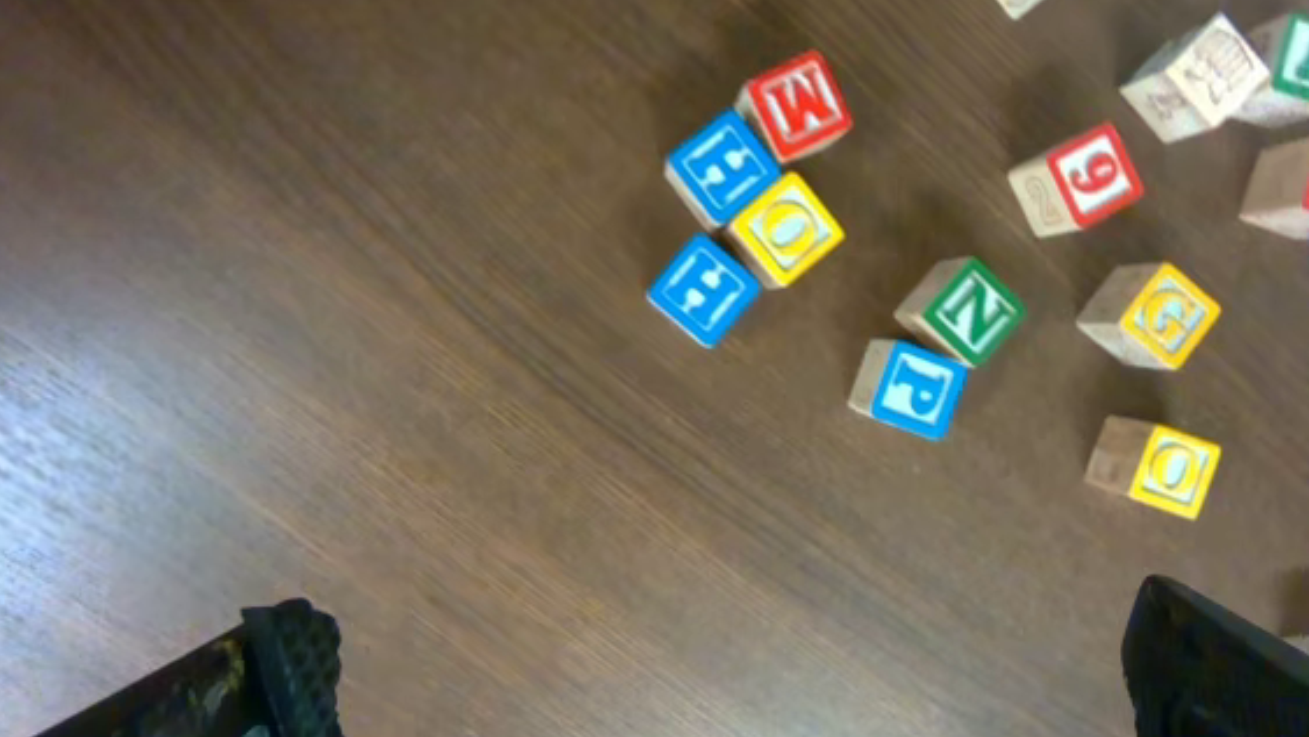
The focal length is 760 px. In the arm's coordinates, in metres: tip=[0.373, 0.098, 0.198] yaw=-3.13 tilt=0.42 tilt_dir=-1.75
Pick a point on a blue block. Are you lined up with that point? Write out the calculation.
Blue block: at (703, 291)
Spot straight below the gripper: (662, 434)
Offset right in the image ≈ 0.014 m
Offset up in the image ≈ 0.056 m
Image right, in the arm's axes = (cos(yaw), sin(yaw)) = (cos(-3.13), sin(-3.13)) = (-1.000, -0.012)
Image up, in the arm's axes = (-sin(yaw), cos(yaw)) = (0.012, -1.000)
Move = offset right × image right + offset up × image up = 0.014 × (-1.000, -0.012) + 0.056 × (0.012, -1.000) = (-0.013, -0.056) m
Goal = tip + move = (0.373, 0.098) + (-0.013, -0.056) = (0.360, 0.042) m
Distance to move = √((-0.013)² + (-0.056)²) = 0.057 m
Lined up (within 0.02 m)? 0.057 ≥ 0.02, so no
